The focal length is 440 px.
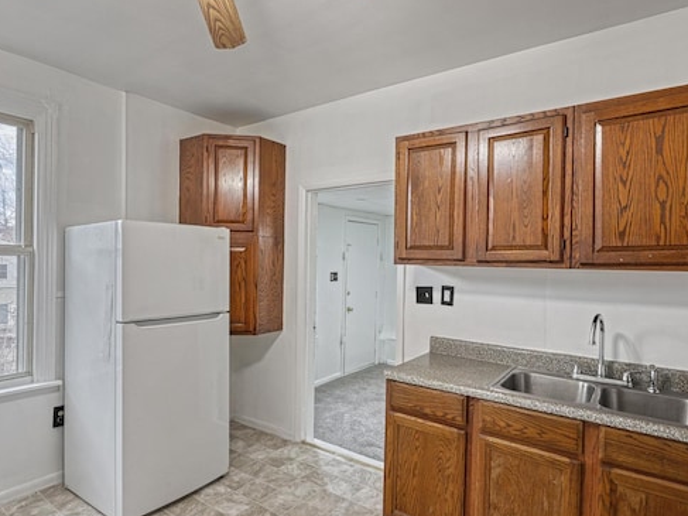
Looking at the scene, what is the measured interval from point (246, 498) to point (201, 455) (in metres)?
0.36

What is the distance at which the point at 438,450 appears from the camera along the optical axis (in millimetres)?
2106

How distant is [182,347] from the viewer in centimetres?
245

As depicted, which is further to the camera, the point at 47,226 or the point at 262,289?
the point at 262,289

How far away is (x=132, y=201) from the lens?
2.99m

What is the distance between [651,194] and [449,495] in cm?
155

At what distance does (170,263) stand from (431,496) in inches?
70.1

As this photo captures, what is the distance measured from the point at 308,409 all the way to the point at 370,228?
3.06 metres

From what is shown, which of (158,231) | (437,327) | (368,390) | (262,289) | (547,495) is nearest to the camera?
(547,495)

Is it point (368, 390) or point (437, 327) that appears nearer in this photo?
point (437, 327)

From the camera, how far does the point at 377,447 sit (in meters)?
3.32

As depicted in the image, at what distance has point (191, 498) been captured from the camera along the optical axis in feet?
8.19

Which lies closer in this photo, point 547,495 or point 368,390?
point 547,495

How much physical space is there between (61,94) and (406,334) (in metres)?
2.61

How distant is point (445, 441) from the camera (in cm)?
208

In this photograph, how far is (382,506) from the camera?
8.23 ft

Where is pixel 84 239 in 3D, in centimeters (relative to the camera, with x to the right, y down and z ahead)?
(-148, -10, 240)

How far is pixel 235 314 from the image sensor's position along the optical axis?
3170 millimetres

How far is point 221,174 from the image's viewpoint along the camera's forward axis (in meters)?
3.17

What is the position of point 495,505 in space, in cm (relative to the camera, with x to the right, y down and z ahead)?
(65, 107, 196)

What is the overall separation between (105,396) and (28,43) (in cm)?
193

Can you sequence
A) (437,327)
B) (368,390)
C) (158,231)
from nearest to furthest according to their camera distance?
(158,231) → (437,327) → (368,390)

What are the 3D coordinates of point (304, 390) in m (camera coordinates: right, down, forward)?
(-0.31, 1.02, 3.37)
